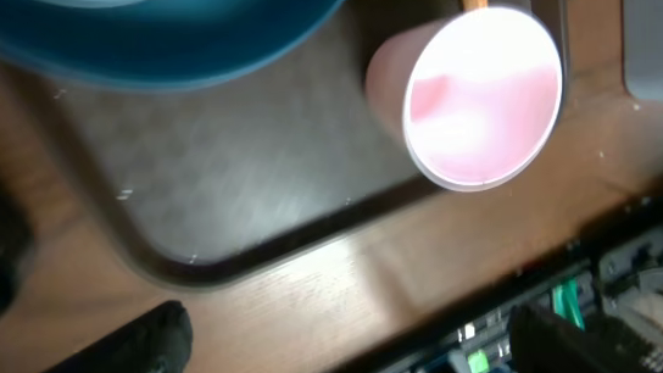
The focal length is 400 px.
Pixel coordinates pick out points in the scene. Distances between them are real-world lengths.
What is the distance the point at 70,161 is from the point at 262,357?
0.182m

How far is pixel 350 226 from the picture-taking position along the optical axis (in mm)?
266

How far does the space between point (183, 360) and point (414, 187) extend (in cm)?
20.0

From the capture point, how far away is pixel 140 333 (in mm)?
79

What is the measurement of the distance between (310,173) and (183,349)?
0.160 m

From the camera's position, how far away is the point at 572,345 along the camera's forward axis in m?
0.069

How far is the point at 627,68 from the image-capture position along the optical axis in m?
0.281

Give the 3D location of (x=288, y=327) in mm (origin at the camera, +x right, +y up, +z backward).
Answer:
(-31, -101, -288)

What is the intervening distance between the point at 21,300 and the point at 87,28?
0.543ft

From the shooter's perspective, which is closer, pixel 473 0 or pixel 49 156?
pixel 49 156

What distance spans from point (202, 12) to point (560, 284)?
12.94 inches

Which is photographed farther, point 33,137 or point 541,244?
point 541,244

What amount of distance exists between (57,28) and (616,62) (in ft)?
1.117

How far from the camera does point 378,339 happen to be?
1.030ft

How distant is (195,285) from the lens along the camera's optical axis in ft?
0.810

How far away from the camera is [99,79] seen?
16.0 cm

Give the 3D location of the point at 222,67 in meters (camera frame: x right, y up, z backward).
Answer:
(-0.047, 0.051, -0.172)

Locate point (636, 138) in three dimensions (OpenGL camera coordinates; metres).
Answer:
(0.249, 0.039, -0.309)

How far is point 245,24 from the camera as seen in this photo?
0.610 feet

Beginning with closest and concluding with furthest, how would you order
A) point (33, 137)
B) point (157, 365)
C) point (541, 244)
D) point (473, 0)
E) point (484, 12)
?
point (157, 365) → point (484, 12) → point (33, 137) → point (473, 0) → point (541, 244)

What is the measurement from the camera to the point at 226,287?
0.256m

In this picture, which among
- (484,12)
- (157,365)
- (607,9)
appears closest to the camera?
(157,365)
